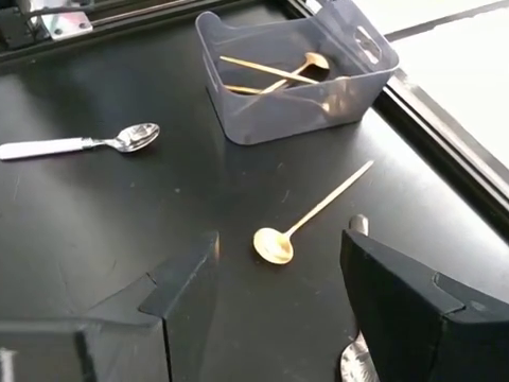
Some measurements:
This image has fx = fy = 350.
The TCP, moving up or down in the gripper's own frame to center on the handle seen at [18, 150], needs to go 3.1 cm down.
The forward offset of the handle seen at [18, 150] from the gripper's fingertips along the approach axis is 24.7 cm.
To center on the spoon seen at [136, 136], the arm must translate left.
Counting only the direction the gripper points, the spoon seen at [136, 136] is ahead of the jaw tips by 26.2 cm.
